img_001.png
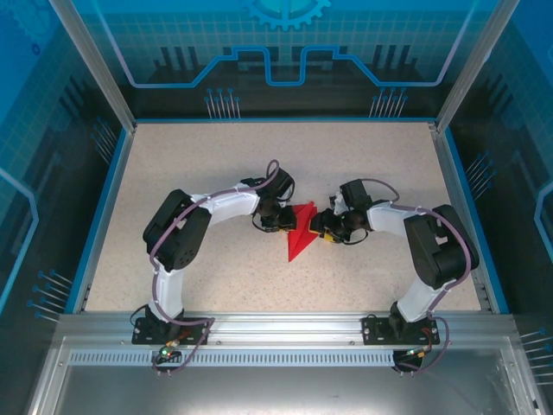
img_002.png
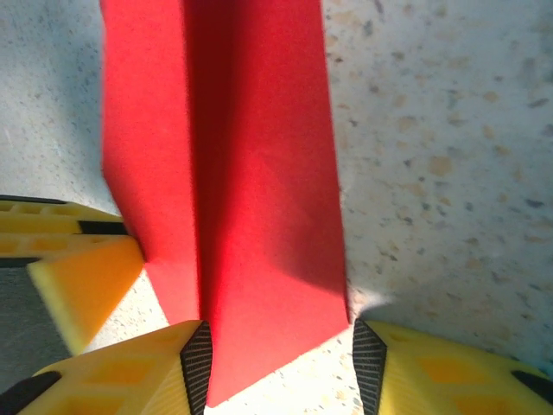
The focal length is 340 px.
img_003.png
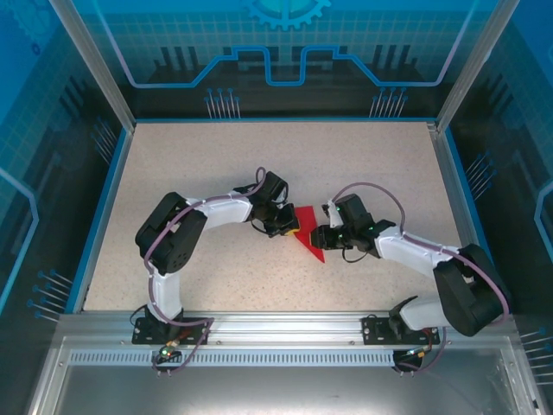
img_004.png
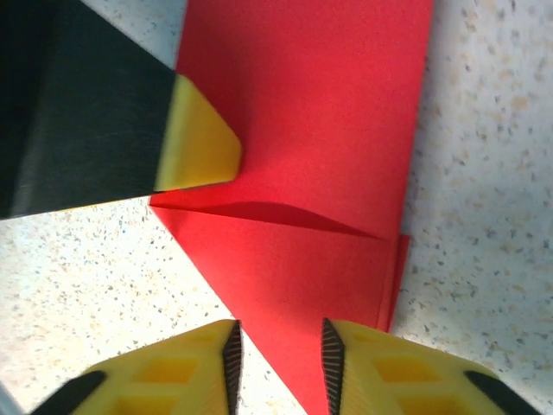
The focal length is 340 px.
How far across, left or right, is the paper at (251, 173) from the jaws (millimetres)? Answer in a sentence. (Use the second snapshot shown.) To be in line with the paper at (251, 173), the fingertips should slide 9 millimeters to the left.
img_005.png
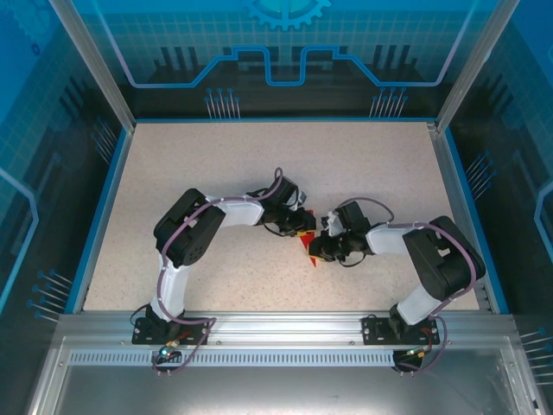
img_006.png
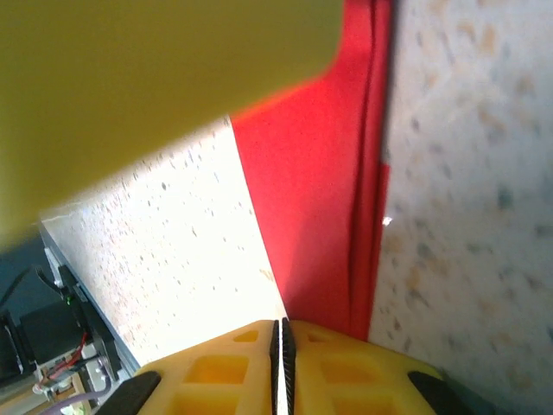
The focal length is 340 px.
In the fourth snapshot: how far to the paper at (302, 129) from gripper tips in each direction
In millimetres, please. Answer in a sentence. In gripper coordinates, the offset from the fingertips to the paper at (302, 129) is 9 millimeters to the right, 41 millimeters up and 71 millimeters forward.
